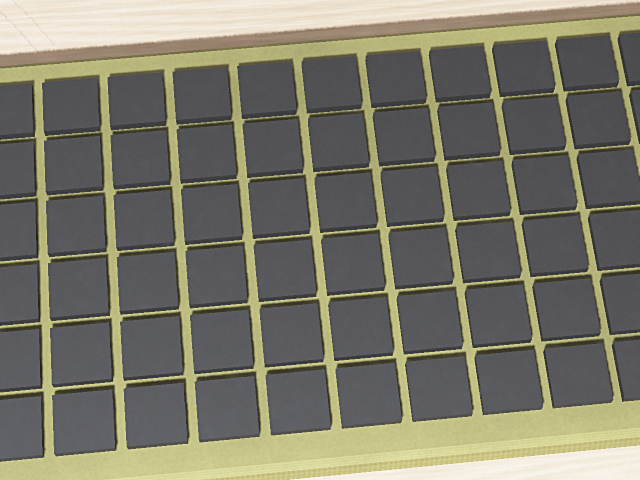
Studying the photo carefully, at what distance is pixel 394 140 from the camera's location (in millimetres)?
415

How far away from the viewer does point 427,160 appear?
0.415m

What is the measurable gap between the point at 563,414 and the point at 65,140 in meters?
0.160

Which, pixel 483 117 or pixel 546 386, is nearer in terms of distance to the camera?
pixel 546 386

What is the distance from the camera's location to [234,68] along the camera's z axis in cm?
42.7

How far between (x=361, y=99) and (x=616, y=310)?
96 millimetres

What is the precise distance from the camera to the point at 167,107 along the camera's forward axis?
42.2 cm

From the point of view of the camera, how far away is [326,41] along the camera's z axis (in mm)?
431

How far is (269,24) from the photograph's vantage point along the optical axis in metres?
0.449

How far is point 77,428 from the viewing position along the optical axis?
1.250ft

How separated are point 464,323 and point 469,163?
0.160 ft

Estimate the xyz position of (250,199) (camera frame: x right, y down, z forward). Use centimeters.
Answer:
(-2.0, -1.1, 40.7)

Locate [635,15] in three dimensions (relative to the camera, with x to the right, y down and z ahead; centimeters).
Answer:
(9.5, -6.8, 43.6)

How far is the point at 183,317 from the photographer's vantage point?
1.301 feet

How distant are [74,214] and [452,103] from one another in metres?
0.114

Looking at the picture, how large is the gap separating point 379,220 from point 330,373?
47 mm

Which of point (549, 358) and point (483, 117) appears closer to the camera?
point (549, 358)

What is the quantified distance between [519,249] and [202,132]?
0.316 ft

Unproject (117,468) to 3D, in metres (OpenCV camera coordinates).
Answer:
(-0.053, 0.060, 0.380)

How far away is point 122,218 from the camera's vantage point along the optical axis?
40.5cm
